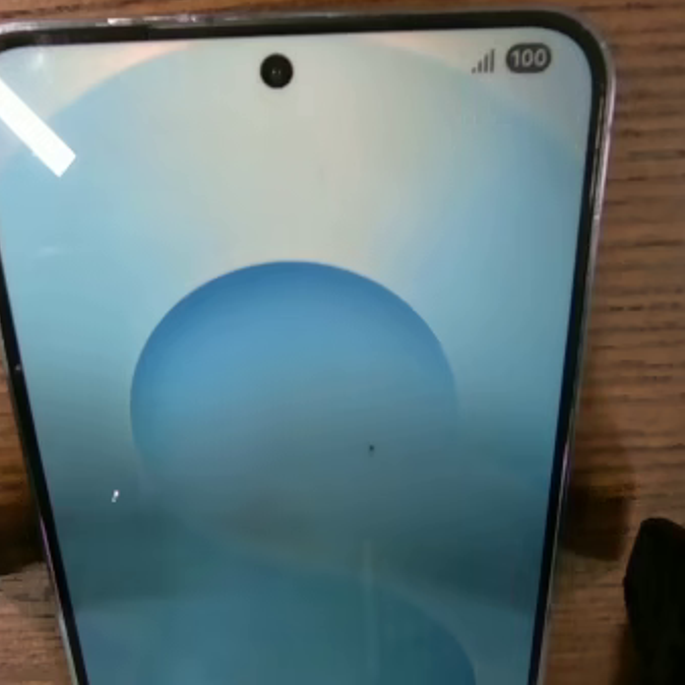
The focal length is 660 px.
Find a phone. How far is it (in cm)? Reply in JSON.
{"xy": [285, 194], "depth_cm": 7.8}
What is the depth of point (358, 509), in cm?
9.3
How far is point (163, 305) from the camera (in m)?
0.083
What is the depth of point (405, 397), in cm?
8.8
